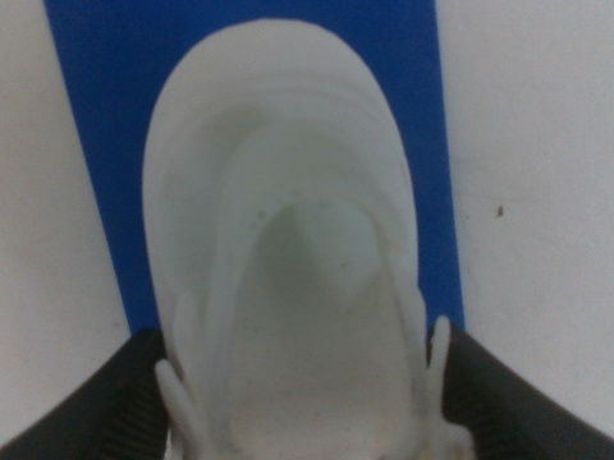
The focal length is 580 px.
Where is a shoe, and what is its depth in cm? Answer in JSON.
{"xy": [297, 381], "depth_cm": 13.9}
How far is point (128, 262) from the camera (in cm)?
16.5
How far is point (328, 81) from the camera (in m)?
0.140
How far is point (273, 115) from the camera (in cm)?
13.7
